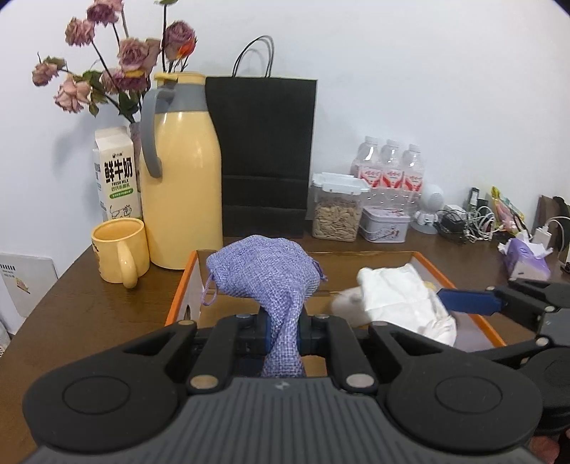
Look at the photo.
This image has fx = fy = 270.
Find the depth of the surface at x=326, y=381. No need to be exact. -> 6 centimetres
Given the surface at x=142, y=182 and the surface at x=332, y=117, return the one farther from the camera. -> The surface at x=332, y=117
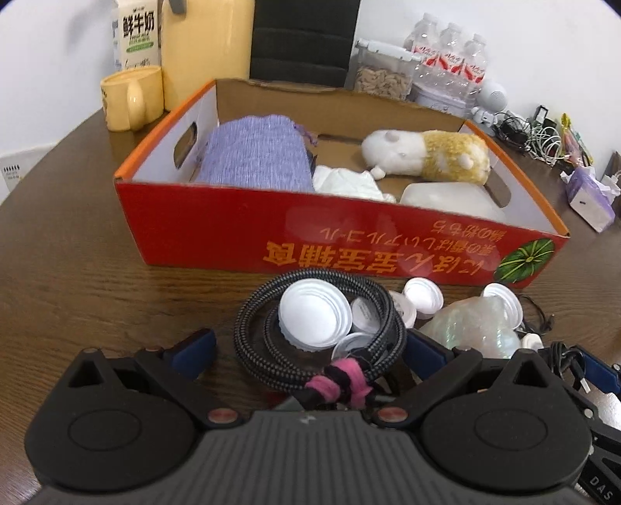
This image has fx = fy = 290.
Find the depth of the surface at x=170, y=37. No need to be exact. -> 28 centimetres
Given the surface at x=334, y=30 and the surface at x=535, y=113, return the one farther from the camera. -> The surface at x=535, y=113
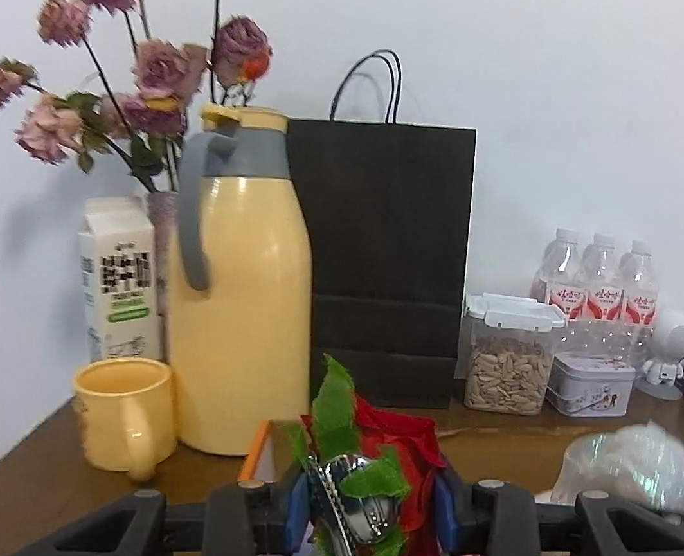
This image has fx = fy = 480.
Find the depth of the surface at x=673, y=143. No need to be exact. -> 61 centimetres
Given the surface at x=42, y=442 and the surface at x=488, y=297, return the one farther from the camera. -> The surface at x=488, y=297
